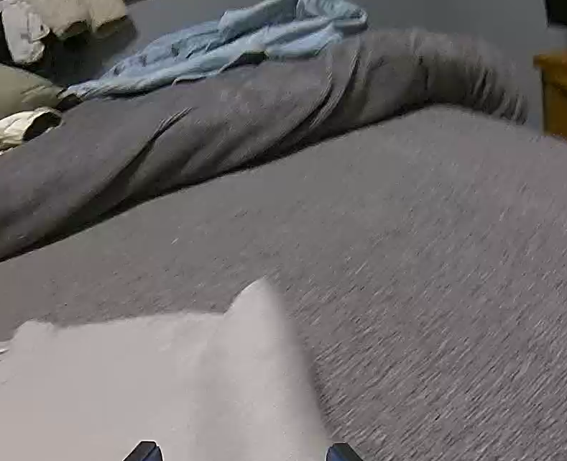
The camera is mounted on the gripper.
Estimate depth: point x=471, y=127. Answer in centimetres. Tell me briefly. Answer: The distance between the lens and point x=471, y=127 is 62.7 cm.
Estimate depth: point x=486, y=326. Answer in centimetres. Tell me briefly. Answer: The distance between the lens and point x=486, y=326 is 29.7 cm.
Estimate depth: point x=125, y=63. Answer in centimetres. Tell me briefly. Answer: The distance between the lens and point x=125, y=63 is 111.8 cm.
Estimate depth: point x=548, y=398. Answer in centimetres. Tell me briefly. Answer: The distance between the lens and point x=548, y=398 is 23.4 cm.
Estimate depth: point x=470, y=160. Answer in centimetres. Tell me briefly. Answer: The distance between the lens and point x=470, y=160 is 53.5 cm.
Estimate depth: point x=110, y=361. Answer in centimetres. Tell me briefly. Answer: The distance between the lens and point x=110, y=361 is 33.9 cm.
